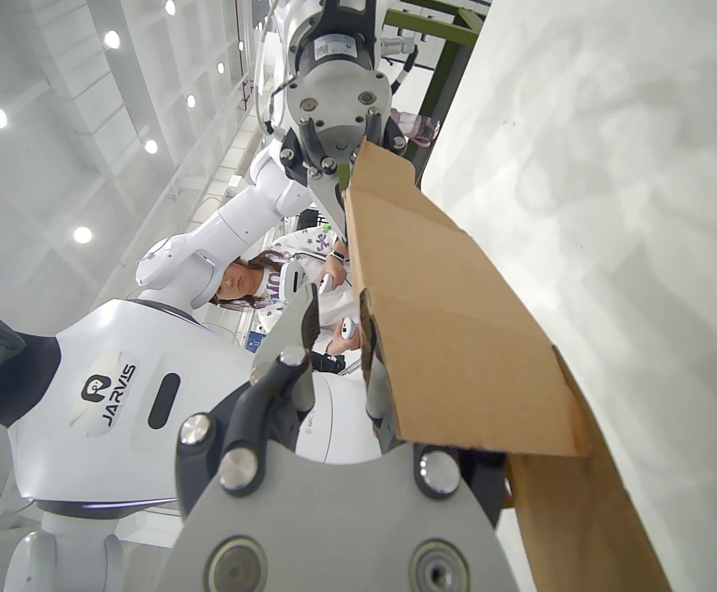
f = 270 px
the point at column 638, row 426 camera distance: 6.1 in
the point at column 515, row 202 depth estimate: 11.7 in
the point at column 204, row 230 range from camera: 19.4 in
